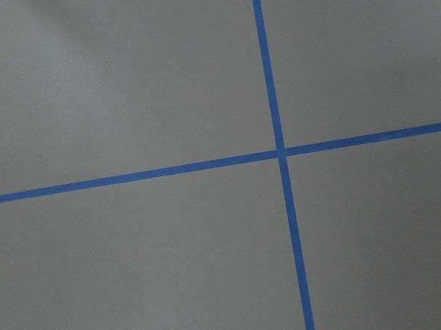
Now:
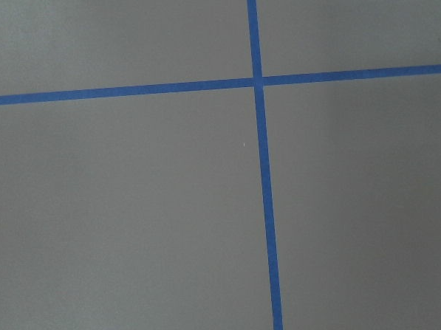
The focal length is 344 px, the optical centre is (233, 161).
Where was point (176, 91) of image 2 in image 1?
[211, 168]
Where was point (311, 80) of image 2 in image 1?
[330, 147]
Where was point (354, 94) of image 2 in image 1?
[372, 157]
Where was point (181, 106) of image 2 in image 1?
[215, 180]
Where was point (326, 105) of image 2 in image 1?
[346, 168]
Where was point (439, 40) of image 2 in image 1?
out of view
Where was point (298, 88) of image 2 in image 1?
[319, 156]
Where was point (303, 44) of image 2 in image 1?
[319, 116]
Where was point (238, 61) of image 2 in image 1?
[262, 137]
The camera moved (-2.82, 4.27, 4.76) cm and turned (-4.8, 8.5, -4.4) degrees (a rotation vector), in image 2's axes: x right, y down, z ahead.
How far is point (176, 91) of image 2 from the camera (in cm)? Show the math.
In image 1: (211, 168)
Lens distortion: small
Without the rotation = (211, 168) rotated by (4.8, -8.5, 4.4) degrees = (159, 135)
Disparity in y = 135 - 91 = 44 px
Pixels from centre = 135 - 161 = -26 px
Depth = (focal length · move down - pixels from centre · move ahead) / disparity = (344 · 4.27 - (-26) · 4.76) / 44 = (1468.88 - (-123.76)) / 44 = 1592.64 / 44 = 36.2 cm
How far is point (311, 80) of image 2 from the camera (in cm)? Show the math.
In image 1: (330, 147)
Lens distortion: small
Without the rotation = (330, 147) rotated by (4.8, -8.5, 4.4) degrees = (279, 124)
Disparity in y = 124 - 80 = 44 px
Pixels from centre = 124 - 161 = -37 px
Depth = (focal length · move down - pixels from centre · move ahead) / disparity = (344 · 4.27 - (-37) · 4.76) / 44 = (1468.88 - (-176.12)) / 44 = 1645 / 44 = 37.4 cm
